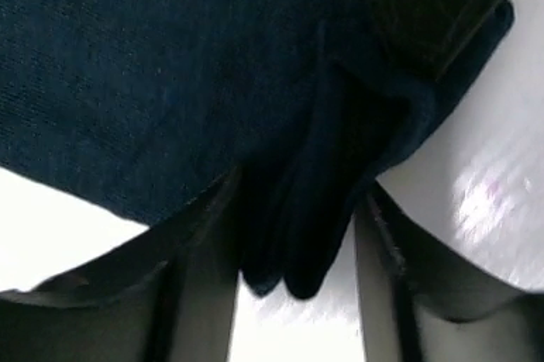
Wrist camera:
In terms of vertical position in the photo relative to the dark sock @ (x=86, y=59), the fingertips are further down.
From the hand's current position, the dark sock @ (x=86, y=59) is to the left.
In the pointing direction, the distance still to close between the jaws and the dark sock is 24 millimeters.
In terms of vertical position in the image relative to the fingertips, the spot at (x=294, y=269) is further down.
